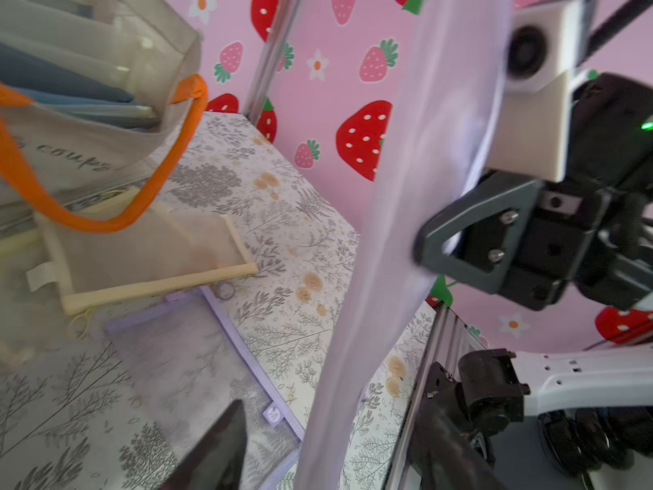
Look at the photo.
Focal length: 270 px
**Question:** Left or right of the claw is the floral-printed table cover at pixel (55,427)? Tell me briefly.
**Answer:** Looks like left.

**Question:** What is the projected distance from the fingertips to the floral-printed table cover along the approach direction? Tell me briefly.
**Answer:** 7.7 cm forward.

